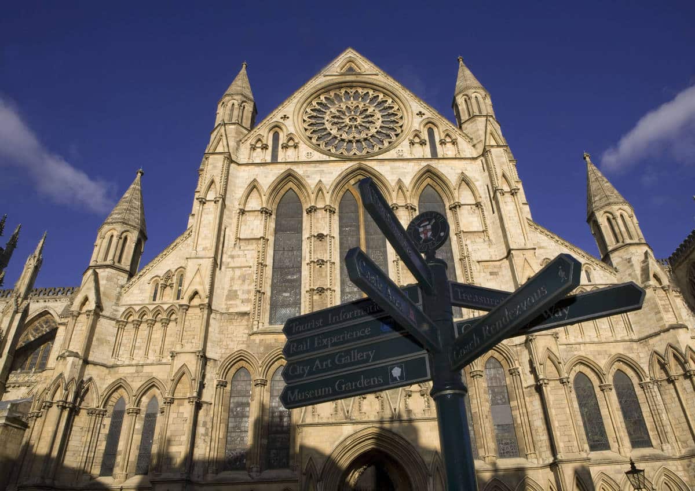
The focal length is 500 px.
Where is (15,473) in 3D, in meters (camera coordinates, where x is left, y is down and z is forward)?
(8.88, 6.12, 13.42)

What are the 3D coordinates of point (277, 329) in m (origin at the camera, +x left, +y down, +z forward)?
(2.24, 2.69, 16.08)

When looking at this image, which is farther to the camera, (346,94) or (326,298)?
(346,94)

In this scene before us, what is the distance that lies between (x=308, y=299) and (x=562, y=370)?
806 cm

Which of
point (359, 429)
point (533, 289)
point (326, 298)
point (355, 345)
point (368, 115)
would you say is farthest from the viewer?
point (368, 115)

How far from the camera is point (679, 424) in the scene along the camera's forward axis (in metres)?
14.2

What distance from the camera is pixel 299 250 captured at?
1834 centimetres

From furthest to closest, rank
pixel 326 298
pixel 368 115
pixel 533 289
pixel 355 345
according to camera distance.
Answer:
pixel 368 115
pixel 326 298
pixel 355 345
pixel 533 289

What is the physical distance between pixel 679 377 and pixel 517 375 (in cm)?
455

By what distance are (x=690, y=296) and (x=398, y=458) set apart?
2321cm

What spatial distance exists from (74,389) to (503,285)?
537 inches

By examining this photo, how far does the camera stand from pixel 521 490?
13.4 m

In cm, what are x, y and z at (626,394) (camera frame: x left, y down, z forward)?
(-841, 448, 1512)

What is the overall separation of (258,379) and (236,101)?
42.3ft

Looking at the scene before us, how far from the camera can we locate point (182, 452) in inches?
519

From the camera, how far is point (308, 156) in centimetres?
2055

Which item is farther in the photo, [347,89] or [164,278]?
[347,89]

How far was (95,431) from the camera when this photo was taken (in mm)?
14352

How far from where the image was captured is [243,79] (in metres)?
23.8

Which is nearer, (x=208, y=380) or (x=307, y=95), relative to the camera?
(x=208, y=380)

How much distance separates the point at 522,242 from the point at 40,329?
32.9 metres

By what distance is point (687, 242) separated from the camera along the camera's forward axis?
28688mm

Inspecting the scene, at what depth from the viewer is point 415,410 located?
44.1 feet
